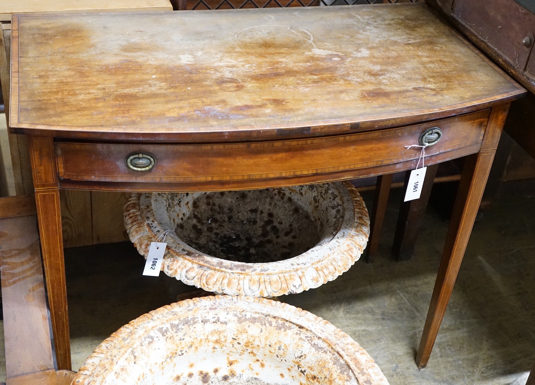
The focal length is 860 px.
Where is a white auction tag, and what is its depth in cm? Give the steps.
Position in the image: (415, 184)
Edge pixels: (408, 200), (421, 167)
Span in pixels = √((421 − 408)² + (200 − 167)²) = 35 px
Physical span ≈ 6.8 cm
Depth = focal length × physical span / span in pixels = 860 × 6.8 / 35 = 167.1 cm
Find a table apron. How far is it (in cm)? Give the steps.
Position in the image: (263, 157)
Edge pixels: (61, 173), (481, 138)
Span in pixels = √((481 − 61)² + (173 − 138)²) = 421 px
Physical span ≈ 74.5 cm
Depth = focal length × physical span / span in pixels = 860 × 74.5 / 421 = 152.2 cm
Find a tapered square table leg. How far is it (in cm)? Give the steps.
Position in the image: (461, 229)
Edge pixels: (418, 366), (497, 107)
Span in pixels = √((497 − 418)² + (366 − 107)²) = 271 px
Physical span ≈ 56.6 cm
Depth = focal length × physical span / span in pixels = 860 × 56.6 / 271 = 179.6 cm
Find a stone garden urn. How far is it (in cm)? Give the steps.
Position in the image: (253, 235)
Edge pixels: (129, 235), (366, 237)
Span in pixels = √((366 − 129)² + (237 − 235)²) = 237 px
Physical span ≈ 49.6 cm
Depth = focal length × physical span / span in pixels = 860 × 49.6 / 237 = 180.0 cm
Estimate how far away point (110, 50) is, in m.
1.652
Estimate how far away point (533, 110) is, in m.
1.661
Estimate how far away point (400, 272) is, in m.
2.282
